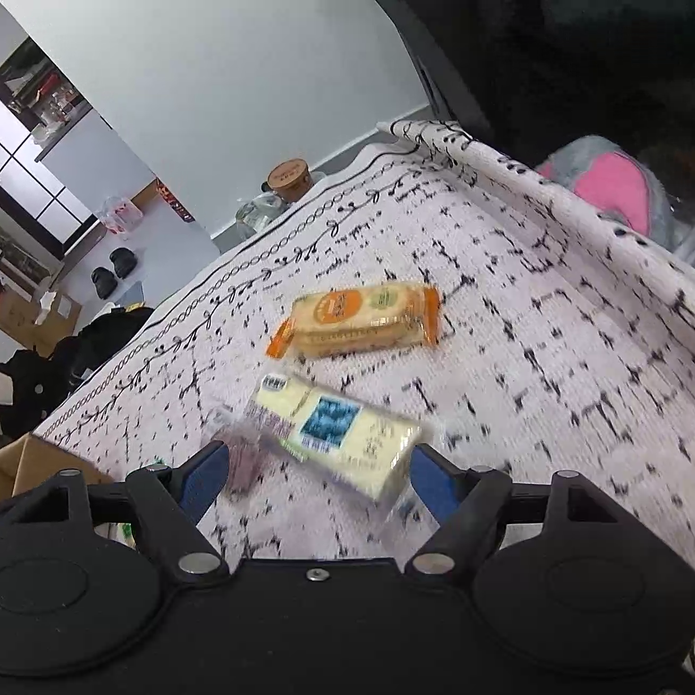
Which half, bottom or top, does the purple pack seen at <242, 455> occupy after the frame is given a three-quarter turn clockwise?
Bottom.
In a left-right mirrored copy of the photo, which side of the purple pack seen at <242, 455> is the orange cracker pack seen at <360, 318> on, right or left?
Left.
